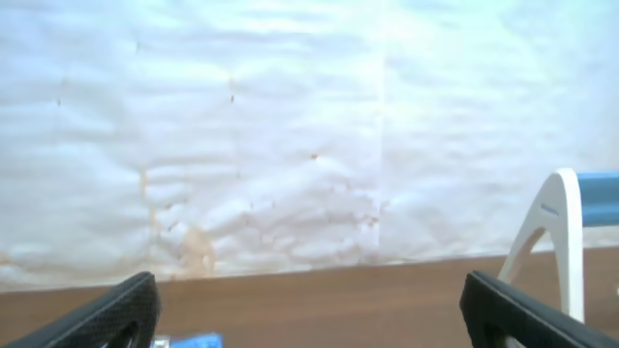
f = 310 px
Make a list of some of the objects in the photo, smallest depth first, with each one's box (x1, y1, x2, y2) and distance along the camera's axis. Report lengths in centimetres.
1. white and blue rack: [498, 168, 619, 322], 39.8 cm
2. blue plastic object: [577, 172, 619, 227], 41.1 cm

